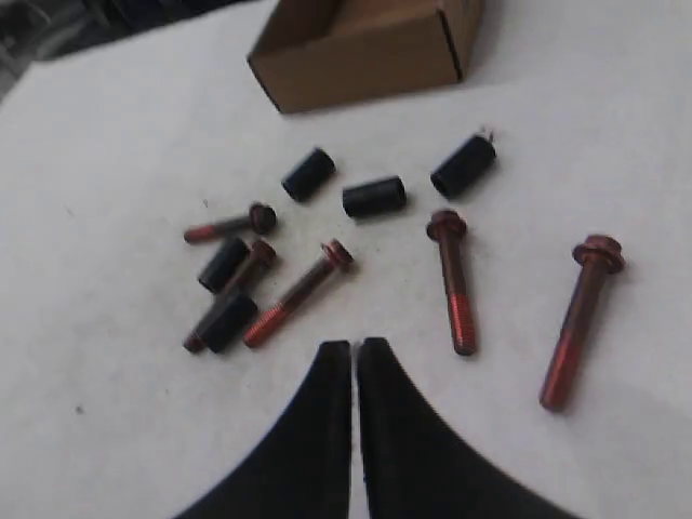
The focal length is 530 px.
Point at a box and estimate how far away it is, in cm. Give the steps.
Pixel: (322, 53)
Endpoints: (249, 56), (469, 56)
Size in pixels = 469 - 249 = 220 px
Actual size ≈ 14.9 cm
Distance from the camera = focal length × actual size / size in pixels = 530 × 14.9 / 220 = 35.9 cm
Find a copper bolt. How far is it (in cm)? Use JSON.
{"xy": [261, 258], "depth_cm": 30.4}
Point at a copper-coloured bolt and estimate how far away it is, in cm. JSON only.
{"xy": [446, 229], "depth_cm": 26.0}
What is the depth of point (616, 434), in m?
0.19
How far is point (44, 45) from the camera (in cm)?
110.7
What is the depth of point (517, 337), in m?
0.22
